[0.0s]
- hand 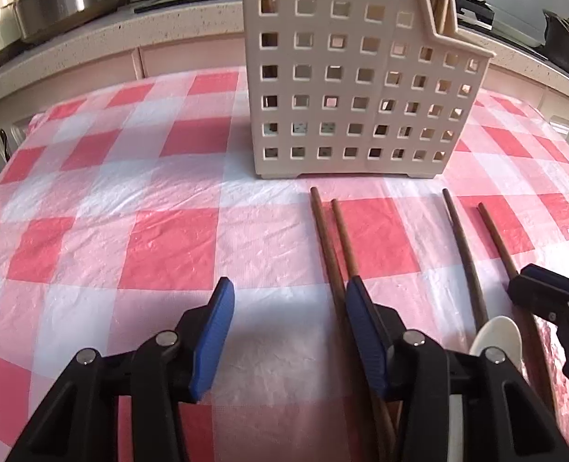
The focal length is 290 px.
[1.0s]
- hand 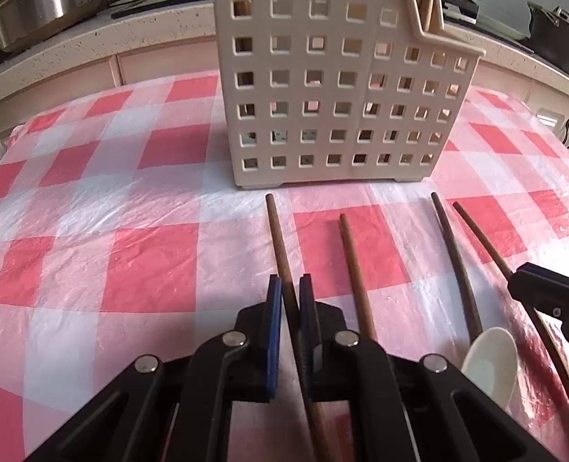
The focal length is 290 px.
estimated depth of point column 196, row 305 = 0.135 meters
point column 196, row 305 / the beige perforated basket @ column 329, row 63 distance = 0.136 meters
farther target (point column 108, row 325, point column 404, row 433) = point column 108, row 325
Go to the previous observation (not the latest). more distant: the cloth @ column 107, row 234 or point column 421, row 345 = the cloth @ column 107, row 234
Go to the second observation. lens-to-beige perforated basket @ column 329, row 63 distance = 0.119 meters
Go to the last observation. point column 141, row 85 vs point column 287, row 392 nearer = point column 287, row 392
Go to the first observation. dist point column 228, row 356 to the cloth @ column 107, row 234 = 0.112 meters
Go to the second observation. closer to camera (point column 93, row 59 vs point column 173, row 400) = point column 173, row 400
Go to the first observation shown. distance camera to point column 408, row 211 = 0.176 meters
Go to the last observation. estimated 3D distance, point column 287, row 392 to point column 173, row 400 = 0.059 meters
